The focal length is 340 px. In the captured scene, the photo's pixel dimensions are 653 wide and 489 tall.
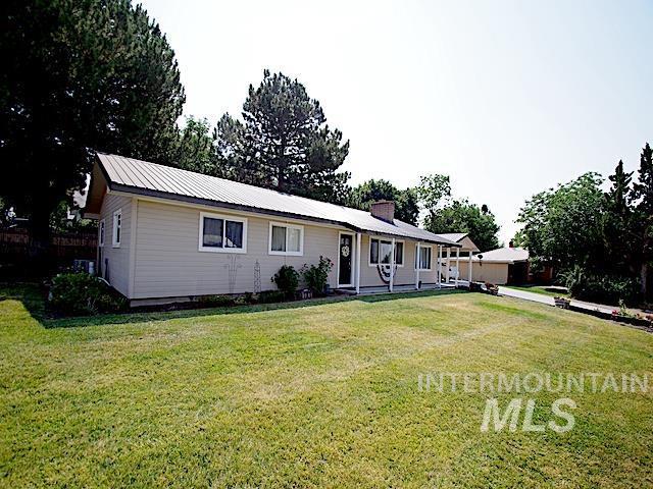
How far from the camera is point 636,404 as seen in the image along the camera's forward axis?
4.49m

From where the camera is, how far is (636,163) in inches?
885

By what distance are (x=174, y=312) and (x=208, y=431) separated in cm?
517

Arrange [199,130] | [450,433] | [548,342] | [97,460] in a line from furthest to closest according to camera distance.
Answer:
[199,130] > [548,342] > [450,433] > [97,460]

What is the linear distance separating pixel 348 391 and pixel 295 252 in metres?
8.09

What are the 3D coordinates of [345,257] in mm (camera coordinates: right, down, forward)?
(785, 530, 14148)

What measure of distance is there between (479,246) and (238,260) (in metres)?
42.8

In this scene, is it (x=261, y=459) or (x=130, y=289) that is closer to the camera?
(x=261, y=459)

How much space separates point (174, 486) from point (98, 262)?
13.6 m

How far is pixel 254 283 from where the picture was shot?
1041 cm

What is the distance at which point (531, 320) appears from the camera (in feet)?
34.4

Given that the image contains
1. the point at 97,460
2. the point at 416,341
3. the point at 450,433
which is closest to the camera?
the point at 97,460

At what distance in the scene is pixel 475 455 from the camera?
2.97 meters

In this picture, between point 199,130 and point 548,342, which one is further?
point 199,130

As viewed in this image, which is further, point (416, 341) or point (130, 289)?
point (130, 289)

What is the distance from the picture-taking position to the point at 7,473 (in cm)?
232

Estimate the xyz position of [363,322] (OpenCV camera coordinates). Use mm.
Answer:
(847, 1774, 7734)

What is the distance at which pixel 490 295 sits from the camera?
17.0 m

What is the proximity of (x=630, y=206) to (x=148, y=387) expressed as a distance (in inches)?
1128

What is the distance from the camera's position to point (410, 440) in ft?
10.2

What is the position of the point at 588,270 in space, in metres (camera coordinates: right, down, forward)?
(17.75, 1.76, 23.08)

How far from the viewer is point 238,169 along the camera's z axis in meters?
27.6

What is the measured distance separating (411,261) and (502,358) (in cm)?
1227
